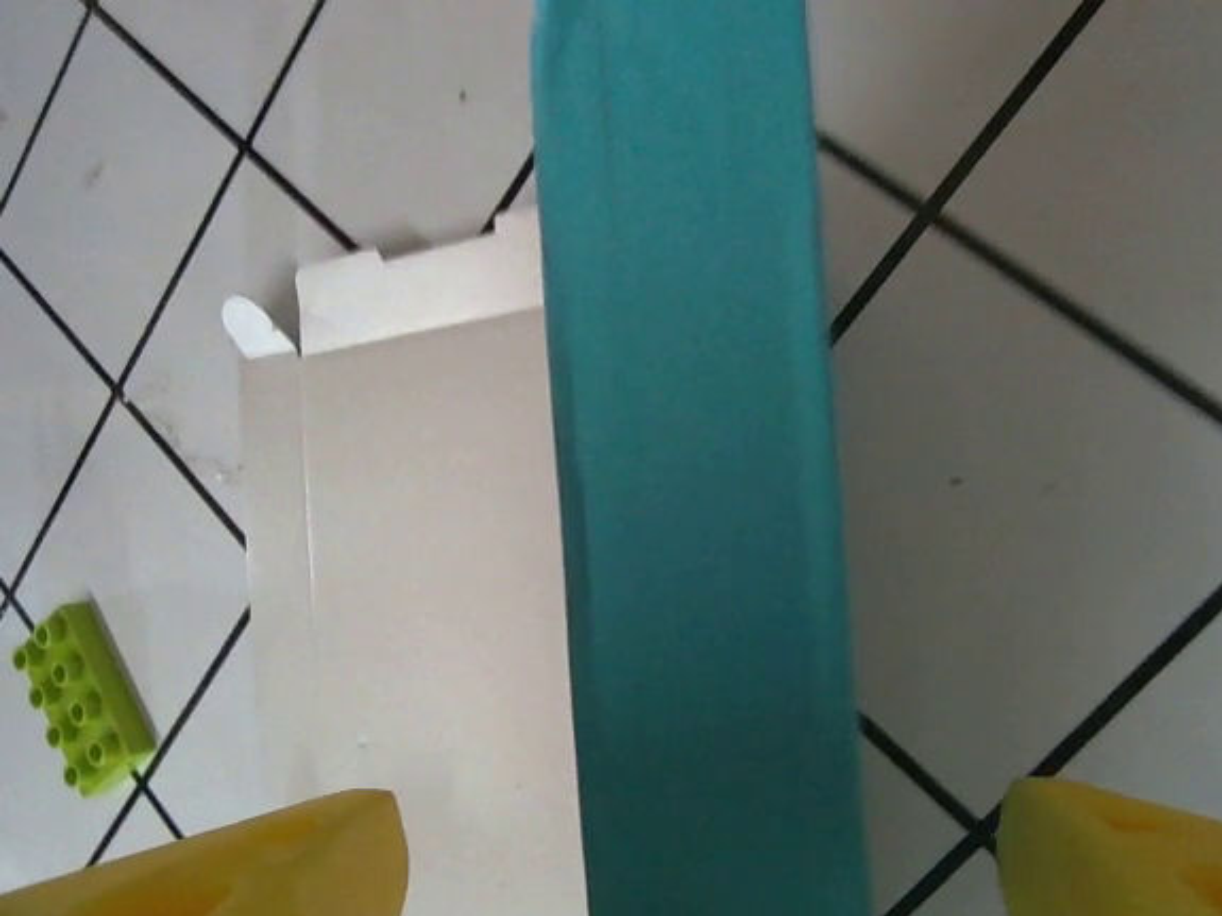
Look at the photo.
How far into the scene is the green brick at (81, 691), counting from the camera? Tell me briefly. Close to 0.295 m.
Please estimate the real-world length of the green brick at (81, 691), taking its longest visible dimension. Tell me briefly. Roughly 0.064 m.
